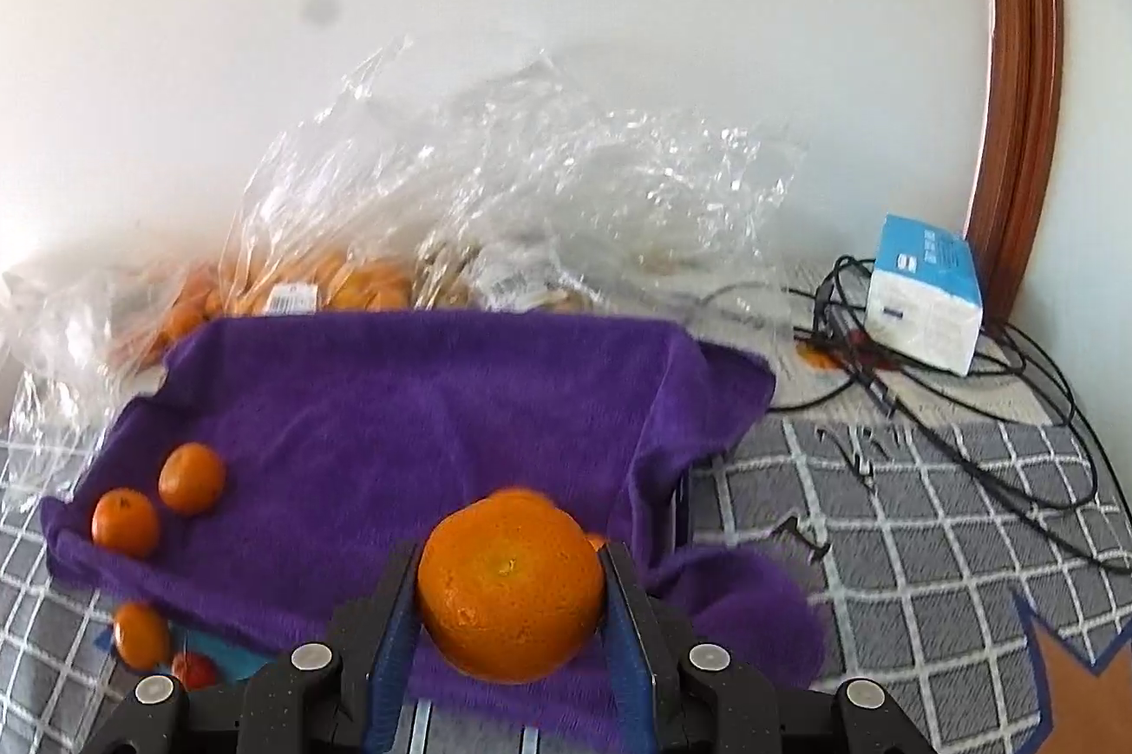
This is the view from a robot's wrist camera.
To get to the spot where the deep purple towel near (352, 430) is, the blue-white box near (925, 297) should go, by the camera's axes, 36.6 centimeters left, 8.7 centimeters down and 3.2 centimeters forward.
The side of the image the blue-white box near (925, 297) must move toward to reach the large orange mandarin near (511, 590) is the left.
the large orange mandarin is the destination; in depth from the camera, the blue-white box near (925, 297) goes closer
The answer for where the deep purple towel near (352, 430) is vertically in the image relative to the large orange mandarin is up.
